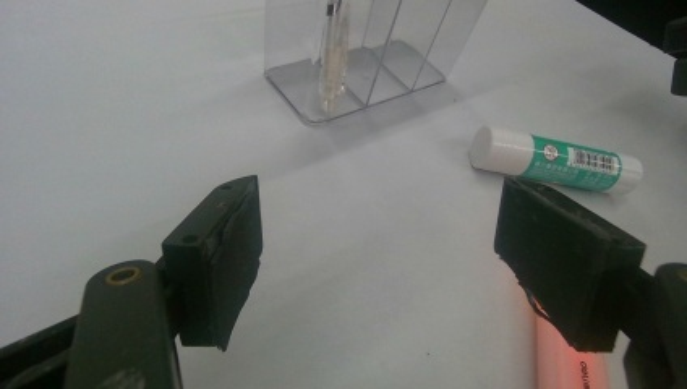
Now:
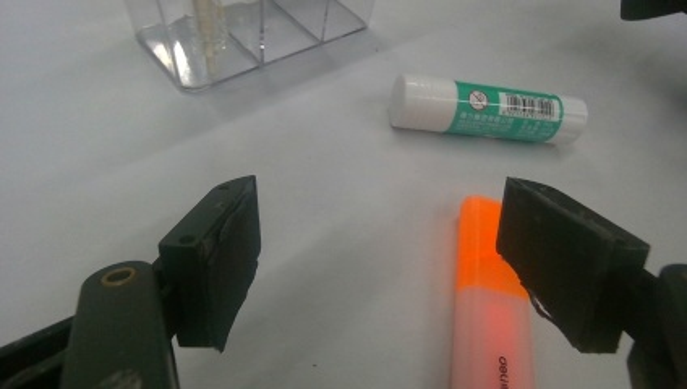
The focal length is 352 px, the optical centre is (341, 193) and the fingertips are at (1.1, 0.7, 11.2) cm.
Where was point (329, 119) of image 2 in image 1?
[422, 156]
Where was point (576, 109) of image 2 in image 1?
[632, 166]
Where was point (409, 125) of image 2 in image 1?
[488, 167]
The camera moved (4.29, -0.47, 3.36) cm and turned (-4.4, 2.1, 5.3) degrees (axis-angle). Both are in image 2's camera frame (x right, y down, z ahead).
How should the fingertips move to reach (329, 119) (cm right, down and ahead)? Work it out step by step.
Match in image 1: (422, 156)
Lens distortion: small
Without the rotation = (422, 156) rotated by (4.4, -2.1, -5.3) degrees = (404, 122)
Shift in x = 404 − 329 = 75 px
Pixels from centre = 404 − 341 = 63 px
Depth = (focal length × move right − pixels from centre × move ahead) / shift = (352 × 4.29 − 63 × 3.36) / 75 = (1510.08 − 211.68) / 75 = 1298.4 / 75 = 17.3 cm
Right of the camera = (x − centre x) × depth / focal length = (329 − 341) × 17.3 / 352 = -0.6 cm
Down from the camera = (y − centre y) × depth / focal length = (119 − 193) × 17.3 / 352 = -3.6 cm
From the fingertips = (right, down, depth) − fingertips = (-0.6, -3.6, 17.3) − (1.1, 0.7, 11.2) = (-1.7, -4.3, 6.1) cm
Between the fingers? no
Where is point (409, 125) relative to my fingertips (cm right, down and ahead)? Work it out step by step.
Match in image 1: (488, 167)
Lens distortion: small
Without the rotation = (488, 167) rotated by (4.4, -2.1, -5.3) degrees = (470, 127)
Shift in x = 470 − 409 = 61 px
Pixels from centre = 470 − 341 = 129 px
Depth = (focal length × move right − pixels from centre × move ahead) / shift = (352 × 4.29 − 129 × 3.36) / 61 = (1510.08 − 433.44) / 61 = 1076.64 / 61 = 17.6 cm
Right of the camera = (x − centre x) × depth / focal length = (409 − 341) × 17.6 / 352 = 3.4 cm
Down from the camera = (y − centre y) × depth / focal length = (125 − 193) × 17.6 / 352 = -3.4 cm
From the fingertips = (right, down, depth) − fingertips = (3.4, -3.4, 17.6) − (1.1, 0.7, 11.2) = (2.3, -4.1, 6.4) cm
Between the fingers? no
